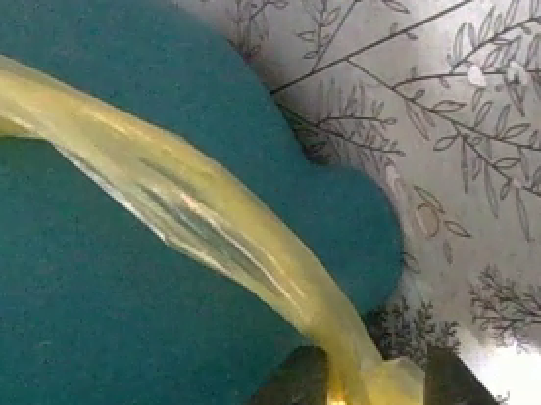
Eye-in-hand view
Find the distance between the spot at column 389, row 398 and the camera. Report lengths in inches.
roughly 5.9 inches
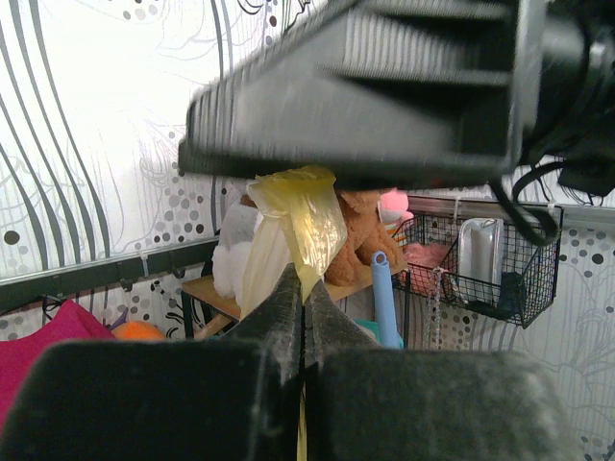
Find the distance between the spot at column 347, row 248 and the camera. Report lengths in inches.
roughly 20.6 inches
